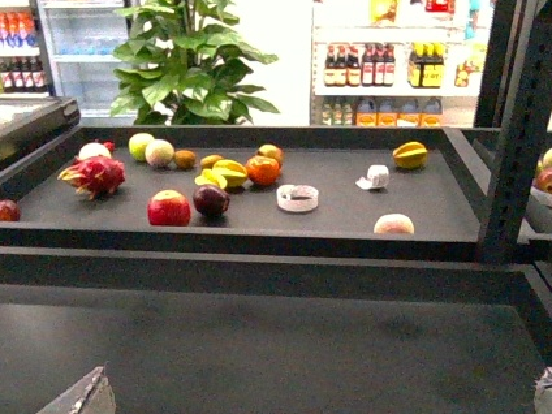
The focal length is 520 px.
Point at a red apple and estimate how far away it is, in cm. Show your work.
Position in the image: (169, 208)
Opposite edges: (147, 208), (189, 208)
Size in the image = 189 - 147 = 42 px
Real size ~ 8.8 cm
Distance = focal length * real size / size in the image = 520 * 8.8 / 42 = 109.0 cm
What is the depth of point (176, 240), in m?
0.976
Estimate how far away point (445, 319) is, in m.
0.842
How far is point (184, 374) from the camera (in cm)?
74.9
